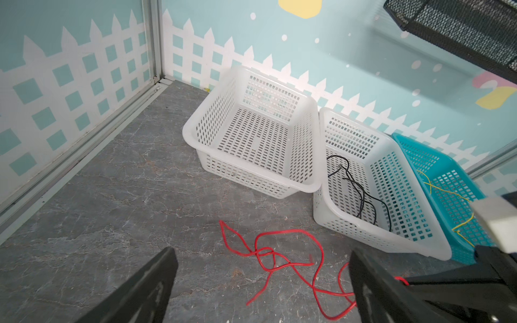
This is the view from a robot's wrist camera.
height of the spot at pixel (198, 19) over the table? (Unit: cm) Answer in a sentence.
It's 16.1 centimeters up.
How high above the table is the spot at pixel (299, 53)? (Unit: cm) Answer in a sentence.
Its height is 18.4 centimeters.
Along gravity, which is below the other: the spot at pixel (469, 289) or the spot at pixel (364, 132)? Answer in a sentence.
The spot at pixel (364, 132) is lower.
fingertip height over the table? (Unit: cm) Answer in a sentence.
I'd estimate 22.6 centimeters.
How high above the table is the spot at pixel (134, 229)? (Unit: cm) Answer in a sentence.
Its height is 0.0 centimeters.
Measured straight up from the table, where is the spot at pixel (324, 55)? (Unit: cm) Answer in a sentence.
It's 20.3 centimeters up.
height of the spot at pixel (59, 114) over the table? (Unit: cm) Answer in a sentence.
Its height is 2.6 centimeters.
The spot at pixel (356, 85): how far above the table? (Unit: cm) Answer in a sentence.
Its height is 16.8 centimeters.
